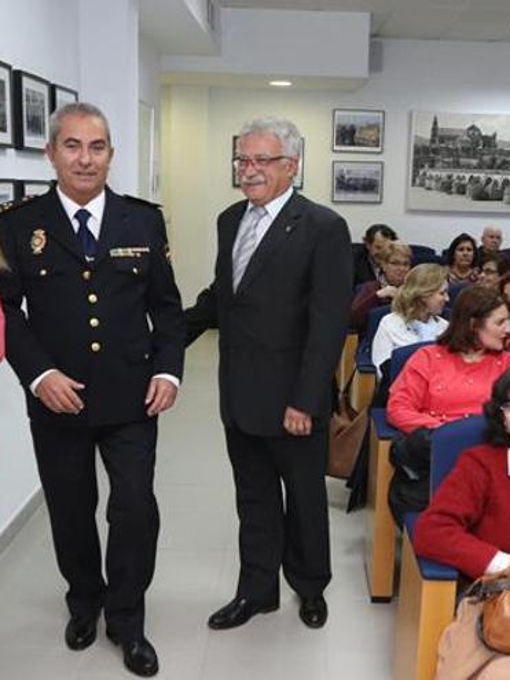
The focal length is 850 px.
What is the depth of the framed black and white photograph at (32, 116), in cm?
364.1
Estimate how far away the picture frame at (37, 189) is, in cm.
373.0
